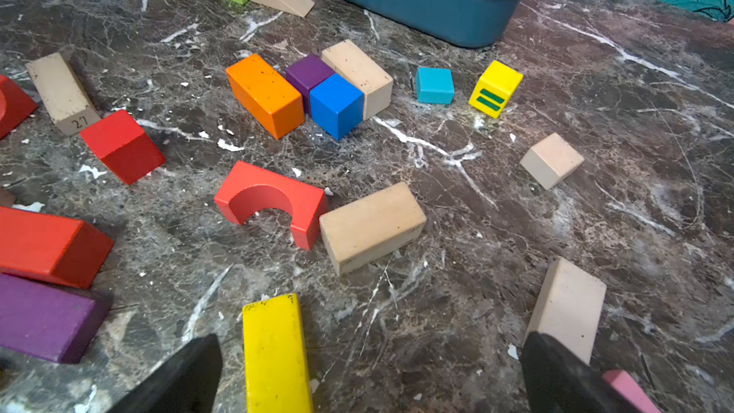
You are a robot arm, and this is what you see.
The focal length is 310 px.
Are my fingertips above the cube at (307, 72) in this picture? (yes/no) No
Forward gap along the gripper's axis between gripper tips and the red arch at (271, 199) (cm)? 11.4 centimetres
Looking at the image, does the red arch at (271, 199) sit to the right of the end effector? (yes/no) No
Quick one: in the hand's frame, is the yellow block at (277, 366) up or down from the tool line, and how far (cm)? Down by 6.2 centimetres
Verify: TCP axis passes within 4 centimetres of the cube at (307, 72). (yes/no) No
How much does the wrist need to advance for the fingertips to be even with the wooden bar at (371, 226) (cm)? 8.9 centimetres
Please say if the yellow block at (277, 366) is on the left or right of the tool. Left
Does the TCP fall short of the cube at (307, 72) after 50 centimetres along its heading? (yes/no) No
